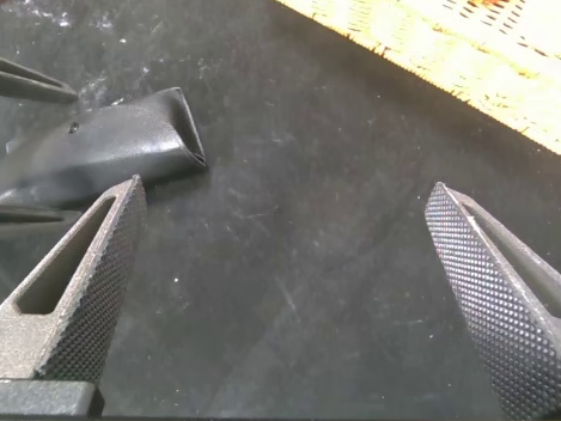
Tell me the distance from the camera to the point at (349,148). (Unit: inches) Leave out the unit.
11.2
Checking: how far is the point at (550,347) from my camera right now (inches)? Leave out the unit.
3.0
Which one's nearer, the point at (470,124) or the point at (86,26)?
point at (470,124)
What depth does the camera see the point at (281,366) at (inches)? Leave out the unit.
10.4
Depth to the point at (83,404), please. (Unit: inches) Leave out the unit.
2.6
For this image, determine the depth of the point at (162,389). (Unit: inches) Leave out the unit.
10.7
